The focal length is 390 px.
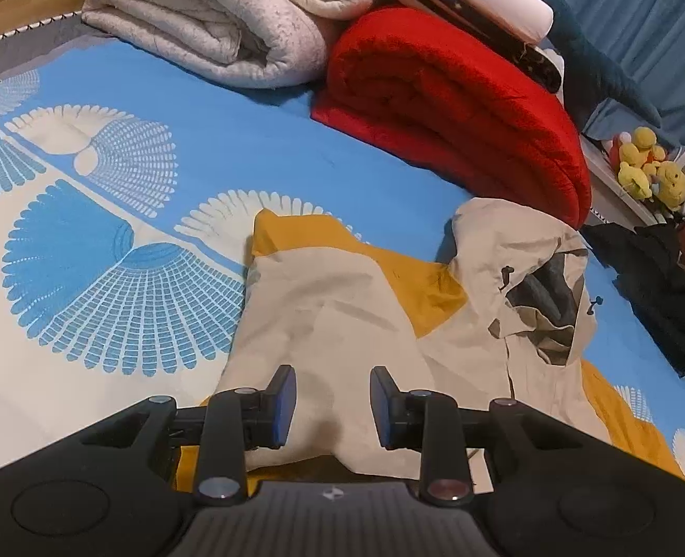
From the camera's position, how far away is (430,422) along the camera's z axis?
0.286 feet

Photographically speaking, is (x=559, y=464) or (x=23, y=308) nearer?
(x=559, y=464)

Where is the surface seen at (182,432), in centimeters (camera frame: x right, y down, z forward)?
(-4.1, 4.0, 8.9)

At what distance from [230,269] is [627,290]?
0.97 meters

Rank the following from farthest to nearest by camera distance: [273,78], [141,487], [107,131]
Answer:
[273,78]
[107,131]
[141,487]

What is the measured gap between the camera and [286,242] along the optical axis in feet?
1.22

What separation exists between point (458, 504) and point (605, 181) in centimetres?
139.5

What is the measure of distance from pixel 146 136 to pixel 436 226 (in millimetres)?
439

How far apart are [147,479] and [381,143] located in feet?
2.23

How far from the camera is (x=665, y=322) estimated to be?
75.2 centimetres

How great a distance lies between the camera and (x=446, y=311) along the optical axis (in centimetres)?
42.1

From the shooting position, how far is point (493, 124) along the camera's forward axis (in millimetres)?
584

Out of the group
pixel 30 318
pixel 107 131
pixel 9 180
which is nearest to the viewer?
pixel 30 318

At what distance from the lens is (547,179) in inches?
24.33

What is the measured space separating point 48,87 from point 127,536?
653 millimetres

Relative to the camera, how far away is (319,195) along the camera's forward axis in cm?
51.0

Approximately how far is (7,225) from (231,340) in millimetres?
259

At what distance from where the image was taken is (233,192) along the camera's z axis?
0.44 m

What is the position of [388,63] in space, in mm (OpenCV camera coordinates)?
(75, -346, 555)

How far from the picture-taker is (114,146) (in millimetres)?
403

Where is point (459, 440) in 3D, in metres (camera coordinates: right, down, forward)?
(0.026, 0.035, 0.077)

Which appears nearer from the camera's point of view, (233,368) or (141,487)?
(141,487)

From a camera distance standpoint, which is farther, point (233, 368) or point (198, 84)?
point (198, 84)
